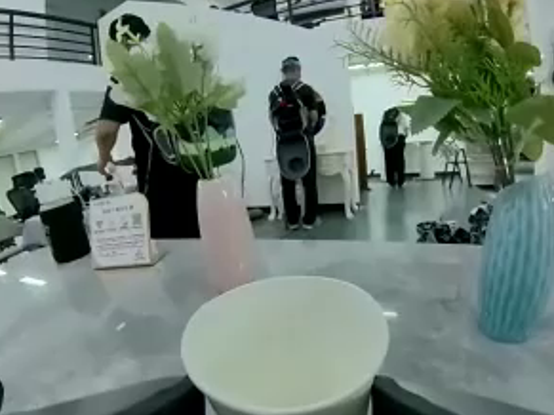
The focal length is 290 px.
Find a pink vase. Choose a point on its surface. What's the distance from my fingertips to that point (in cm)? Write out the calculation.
Where the fingertips would meet: at (269, 378), depth ≈ 10.7 cm
Pink vase: at (227, 235), depth ≈ 28.7 cm
Ahead = object depth − fingertip depth = 28.7 − 10.7 = 18.0 cm
Right of the fingertips ≈ -5.3 cm
Down from the fingertips ≈ -6.1 cm
Straight-line distance = √(ahead² + right² + down²) = √(18.0² + (-5.3)² + (-6.1)²) = 19.7 cm
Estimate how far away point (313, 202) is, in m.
3.022
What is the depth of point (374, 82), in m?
4.420
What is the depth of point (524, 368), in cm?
15.5
